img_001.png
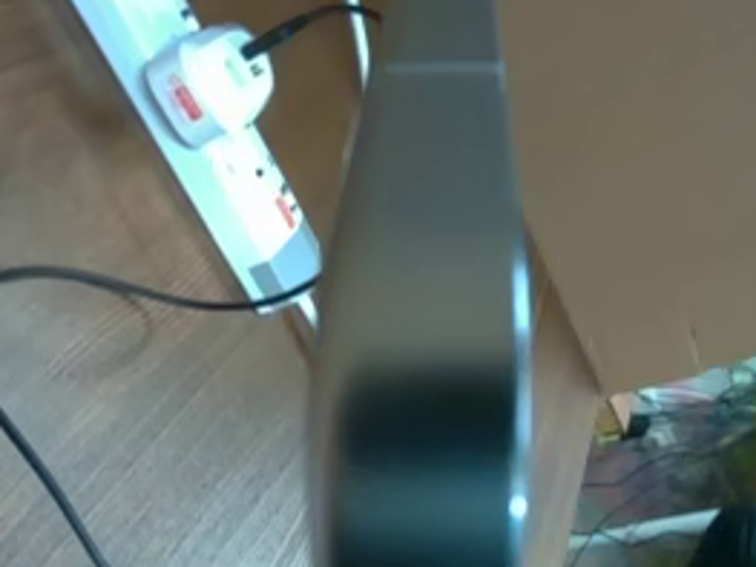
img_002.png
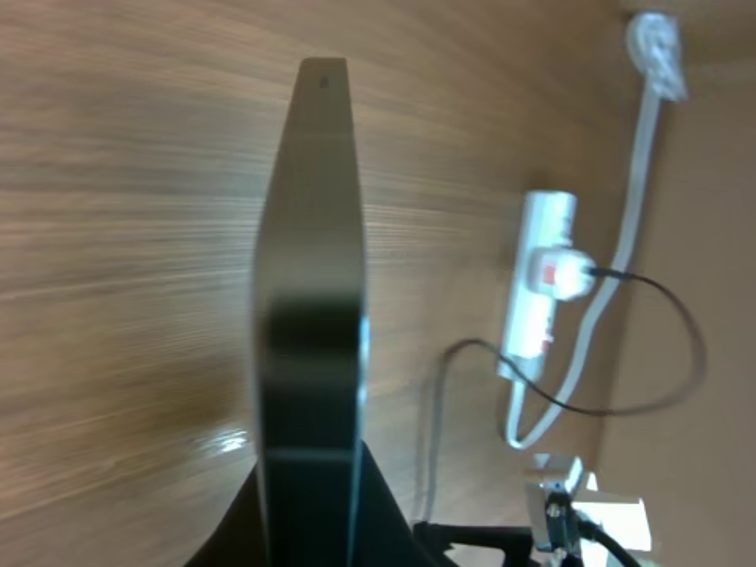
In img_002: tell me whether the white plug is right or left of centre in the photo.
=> Right.
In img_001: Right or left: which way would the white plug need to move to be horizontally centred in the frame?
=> Right.
